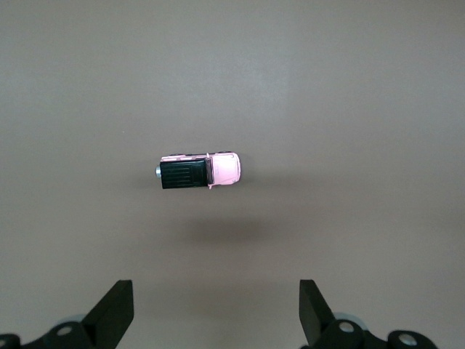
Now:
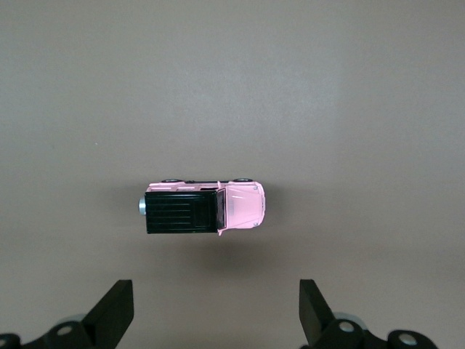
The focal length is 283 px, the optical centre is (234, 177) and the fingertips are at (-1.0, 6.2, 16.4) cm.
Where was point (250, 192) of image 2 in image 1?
[229, 159]
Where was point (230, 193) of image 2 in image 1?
[215, 161]
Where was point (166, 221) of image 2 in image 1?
[174, 180]
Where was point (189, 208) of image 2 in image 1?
[189, 171]
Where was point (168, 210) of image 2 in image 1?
[175, 173]
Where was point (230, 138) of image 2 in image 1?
[214, 124]
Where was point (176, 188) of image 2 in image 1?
[180, 159]
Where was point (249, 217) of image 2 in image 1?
[229, 176]
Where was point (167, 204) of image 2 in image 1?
[174, 169]
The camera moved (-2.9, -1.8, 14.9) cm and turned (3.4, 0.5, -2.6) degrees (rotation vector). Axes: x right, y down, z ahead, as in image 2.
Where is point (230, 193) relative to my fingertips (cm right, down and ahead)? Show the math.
In image 1: (215, 161)
Lens distortion: small
Corrected for the turn = (215, 161) rotated by (-3.4, -0.5, 2.6) degrees = (213, 177)
Disparity in x = 213 - 230 = -17 px
Pixels from centre = 213 - 234 = -21 px
Depth = (focal length * move right - pixels from centre * move ahead) / disparity = (283 * (-2.9) - (-21) * 14.9) / (-17) = (-820.7 - (-312.9)) / (-17) = -507.8 / (-17) = 29.9 cm
Right of the camera = (x - centre x) * depth / focal length = (230 - 234) * 29.9 / 283 = -0.4 cm
Down from the camera = (y - centre y) * depth / focal length = (193 - 177) * 29.9 / 283 = 1.7 cm
Offset = (right, down, depth) - fingertips = (-0.4, 1.7, 29.9) - (-1.0, 6.2, 16.4) = (0.6, -4.5, 13.5) cm
Between the fingers? no
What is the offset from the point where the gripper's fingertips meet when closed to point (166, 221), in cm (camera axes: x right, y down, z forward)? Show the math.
In image 1: (174, 180)
Lens distortion: small
Corrected for the turn = (174, 180) rotated by (-3.4, -0.5, 2.6) degrees = (171, 194)
Disparity in y = 194 - 221 = -27 px
Pixels from centre = 194 - 177 = 17 px
Depth = (focal length * move down - pixels from centre * move ahead) / disparity = (283 * (-1.8) - 17 * 14.9) / (-27) = (-509.4 - 253.3) / (-27) = -762.7 / (-27) = 28.2 cm
Right of the camera = (x - centre x) * depth / focal length = (166 - 234) * 28.2 / 283 = -6.8 cm
Down from the camera = (y - centre y) * depth / focal length = (221 - 177) * 28.2 / 283 = 4.4 cm
Offset = (right, down, depth) - fingertips = (-6.8, 4.4, 28.2) - (-1.0, 6.2, 16.4) = (-5.8, -1.8, 11.8) cm
Between the fingers? no
